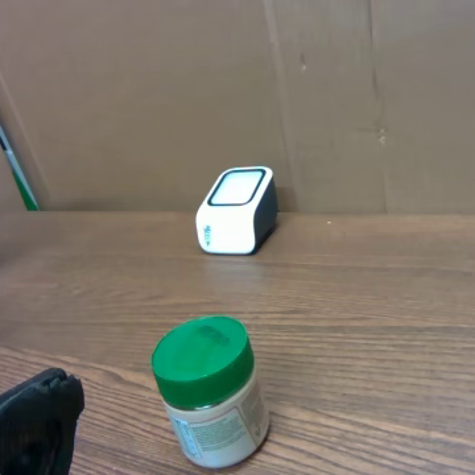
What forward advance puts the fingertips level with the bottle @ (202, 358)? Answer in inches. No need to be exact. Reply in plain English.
Only counting the approach direction, the bottle @ (202, 358) is forward of the fingertip plane by 6 inches.
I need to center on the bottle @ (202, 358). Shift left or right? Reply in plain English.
For alignment with the bottle @ (202, 358), the direction of travel is left.
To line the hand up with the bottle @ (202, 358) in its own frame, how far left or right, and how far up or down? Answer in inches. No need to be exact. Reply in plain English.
To line the gripper up with the bottle @ (202, 358) in its own frame, it should move 2 inches left and 4 inches down.
